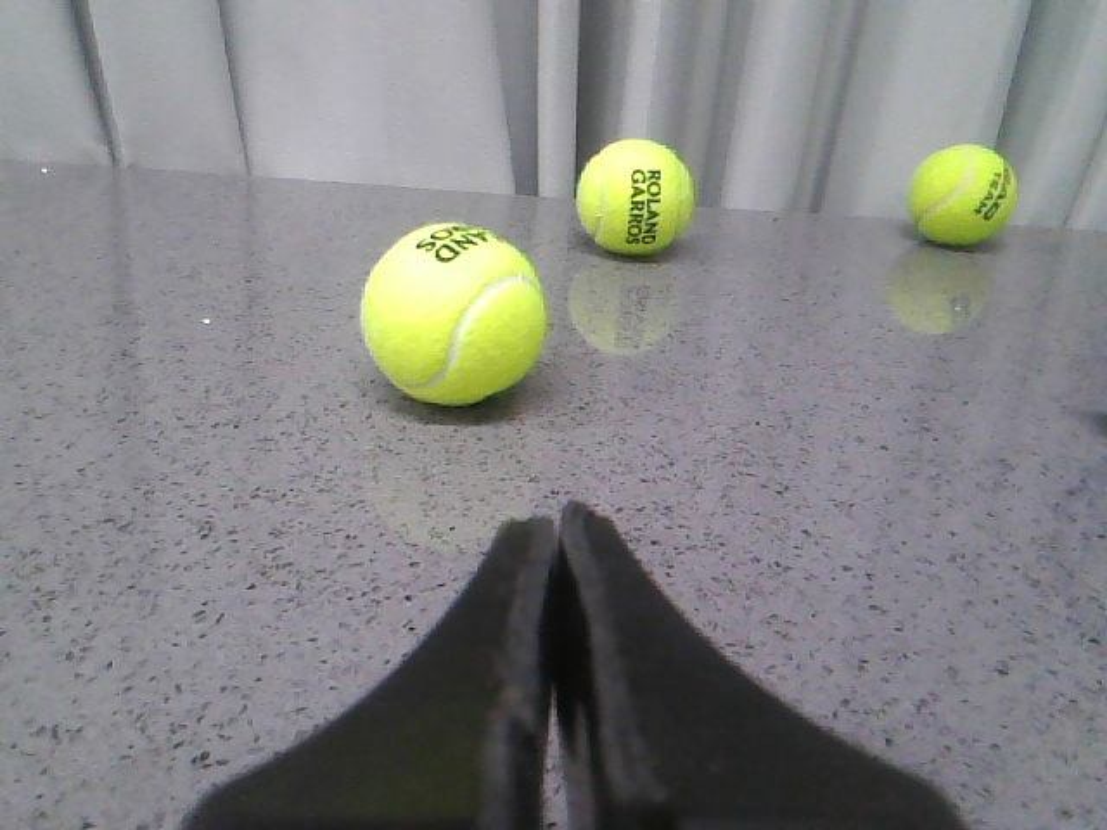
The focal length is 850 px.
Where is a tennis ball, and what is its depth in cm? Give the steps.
Location: (452, 301)
Edges: (362, 314), (545, 314)
Span in pixels = 545 - 362 = 183 px
Physical span ≈ 6.6 cm
Distance from the camera = focal length * physical span / span in pixels = 850 * 6.6 / 183 = 30.7 cm
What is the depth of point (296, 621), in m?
0.217
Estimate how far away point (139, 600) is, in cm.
22.1
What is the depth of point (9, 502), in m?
0.256
